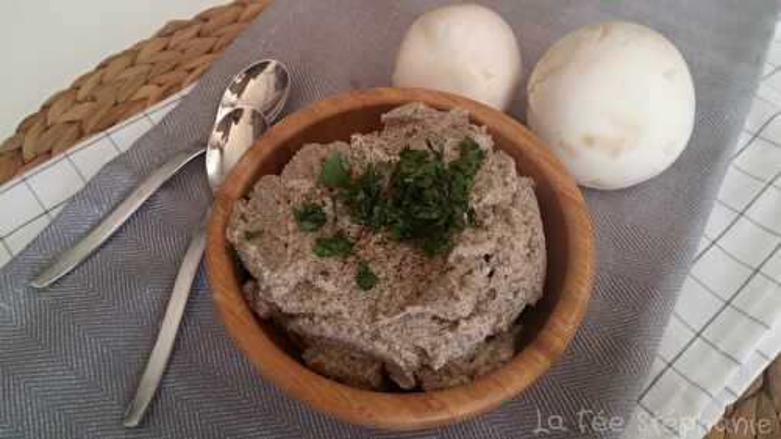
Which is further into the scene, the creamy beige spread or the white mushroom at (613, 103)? I think the white mushroom.
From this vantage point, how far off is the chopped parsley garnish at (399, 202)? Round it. I'd estimate 31 centimeters.
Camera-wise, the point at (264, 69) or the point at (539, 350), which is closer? It looks like the point at (539, 350) is nearer.
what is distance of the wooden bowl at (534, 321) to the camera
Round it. About 33 centimeters.
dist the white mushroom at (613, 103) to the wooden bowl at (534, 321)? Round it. About 9 centimeters, straight-line.
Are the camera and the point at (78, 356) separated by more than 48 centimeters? No.
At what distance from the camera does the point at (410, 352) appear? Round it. 30 centimeters.
